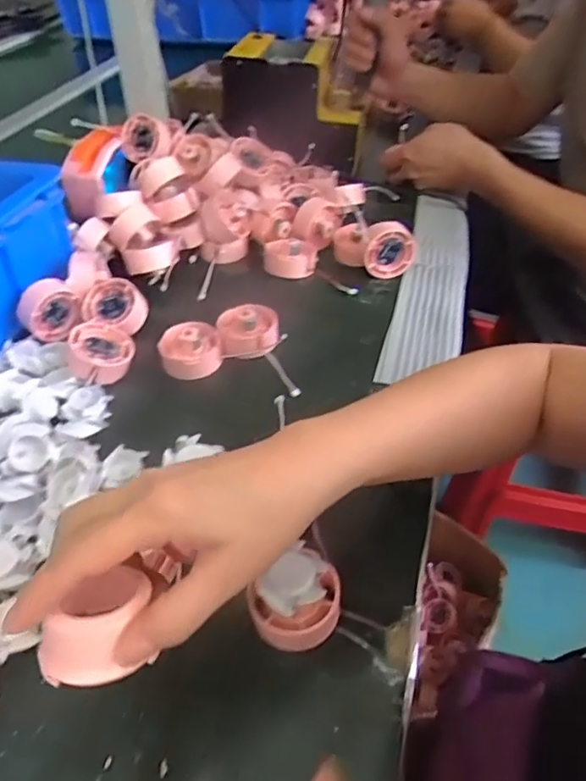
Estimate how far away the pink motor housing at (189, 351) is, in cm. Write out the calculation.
Endpoints: (157, 349), (221, 349)
Real size ≈ 5.8 cm
Size in the image = 221 − 157 = 64 px
Focal length ≈ 570 px
Depth = focal length × real size / size in the image = 570 × 5.8 / 64 = 51.7 cm
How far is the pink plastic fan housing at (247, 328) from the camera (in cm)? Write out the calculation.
Endpoints: (217, 331), (279, 331)
Real size ≈ 5.8 cm
Size in the image = 279 − 217 = 62 px
Depth = focal length × real size / size in the image = 570 × 5.8 / 62 = 53.3 cm
